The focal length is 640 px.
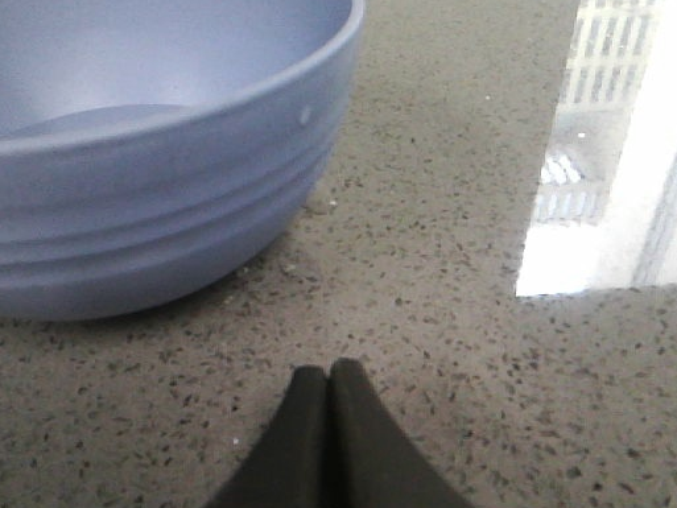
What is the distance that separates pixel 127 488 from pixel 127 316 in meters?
0.052

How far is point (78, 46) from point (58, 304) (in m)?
0.126

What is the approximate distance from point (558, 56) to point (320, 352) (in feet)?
0.753

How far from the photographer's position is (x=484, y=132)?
0.858 ft

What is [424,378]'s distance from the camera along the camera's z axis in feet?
0.532

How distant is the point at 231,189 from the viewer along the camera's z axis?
134 millimetres

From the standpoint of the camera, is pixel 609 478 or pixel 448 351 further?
pixel 448 351

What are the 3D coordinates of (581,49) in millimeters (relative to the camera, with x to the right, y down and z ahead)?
(123, -104, 329)

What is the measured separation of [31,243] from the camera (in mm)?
121

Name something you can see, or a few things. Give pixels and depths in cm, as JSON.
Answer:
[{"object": "light-blue bowl", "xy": [103, 131], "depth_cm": 10.8}]

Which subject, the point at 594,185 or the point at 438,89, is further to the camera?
the point at 438,89

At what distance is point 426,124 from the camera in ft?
0.874

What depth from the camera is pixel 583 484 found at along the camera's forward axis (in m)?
0.140

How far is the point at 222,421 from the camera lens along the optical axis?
15.2 cm

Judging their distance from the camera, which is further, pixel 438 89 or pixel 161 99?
pixel 438 89

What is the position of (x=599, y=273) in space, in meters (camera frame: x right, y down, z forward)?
(0.077, 0.006, 0.193)

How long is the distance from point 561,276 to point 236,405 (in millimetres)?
102

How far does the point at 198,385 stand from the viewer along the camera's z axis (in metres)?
0.160
